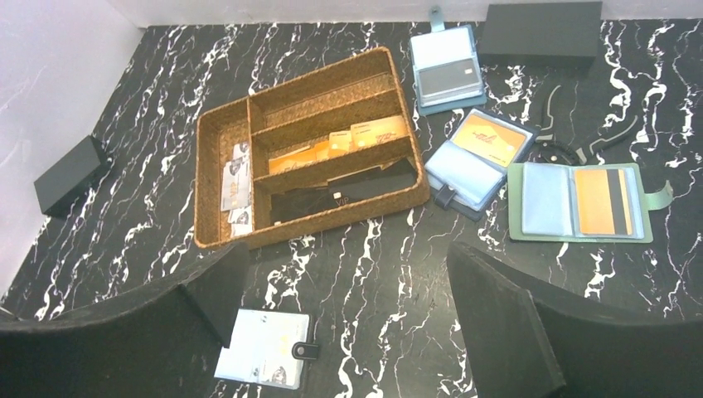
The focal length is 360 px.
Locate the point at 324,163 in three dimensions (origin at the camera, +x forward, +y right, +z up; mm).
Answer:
(532, -41, 57)

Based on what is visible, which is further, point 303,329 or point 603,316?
point 303,329

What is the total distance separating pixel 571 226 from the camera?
0.444 metres

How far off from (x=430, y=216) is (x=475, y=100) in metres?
0.196

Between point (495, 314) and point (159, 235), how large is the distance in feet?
2.193

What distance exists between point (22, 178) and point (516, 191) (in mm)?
951

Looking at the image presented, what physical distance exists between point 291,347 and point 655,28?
689mm

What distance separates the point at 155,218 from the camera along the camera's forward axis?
2.172ft

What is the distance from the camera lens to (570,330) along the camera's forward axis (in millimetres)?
68

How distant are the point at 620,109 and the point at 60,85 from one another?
106.4cm

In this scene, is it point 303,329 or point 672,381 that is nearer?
point 672,381

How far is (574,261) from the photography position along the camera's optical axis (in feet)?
1.445

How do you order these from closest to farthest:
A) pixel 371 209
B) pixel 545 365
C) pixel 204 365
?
pixel 545 365, pixel 204 365, pixel 371 209

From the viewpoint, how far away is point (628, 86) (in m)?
0.495

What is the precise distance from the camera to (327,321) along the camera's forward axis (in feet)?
1.653

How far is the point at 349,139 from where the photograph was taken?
586 millimetres

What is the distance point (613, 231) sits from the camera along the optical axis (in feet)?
1.412

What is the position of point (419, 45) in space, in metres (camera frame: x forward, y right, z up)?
(0.609, 0.115, 0.268)

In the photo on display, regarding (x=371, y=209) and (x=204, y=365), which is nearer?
(x=204, y=365)

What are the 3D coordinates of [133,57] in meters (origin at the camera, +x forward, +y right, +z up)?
(0.858, -0.527, 0.350)

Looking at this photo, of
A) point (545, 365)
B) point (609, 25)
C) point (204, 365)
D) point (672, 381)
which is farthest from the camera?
point (609, 25)

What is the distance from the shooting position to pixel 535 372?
3.09 inches

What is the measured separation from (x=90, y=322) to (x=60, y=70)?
3.214ft
